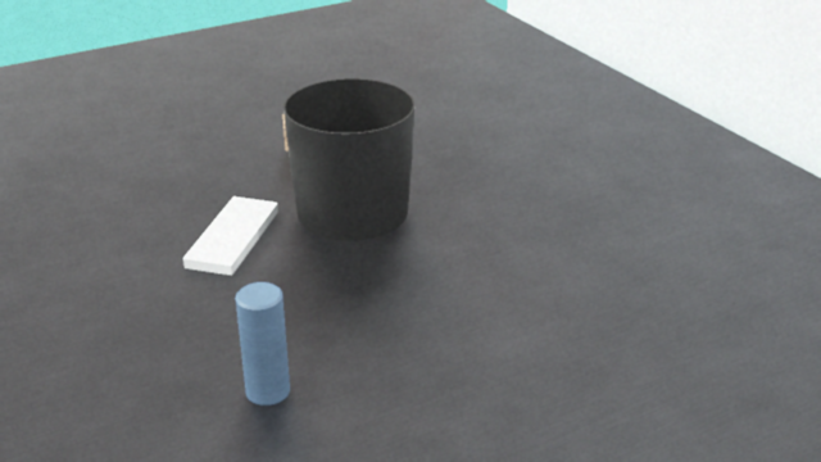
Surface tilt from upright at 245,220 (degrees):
90
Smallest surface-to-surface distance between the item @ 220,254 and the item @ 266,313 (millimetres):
110
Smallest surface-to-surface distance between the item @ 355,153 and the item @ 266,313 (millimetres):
145
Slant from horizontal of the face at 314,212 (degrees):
86
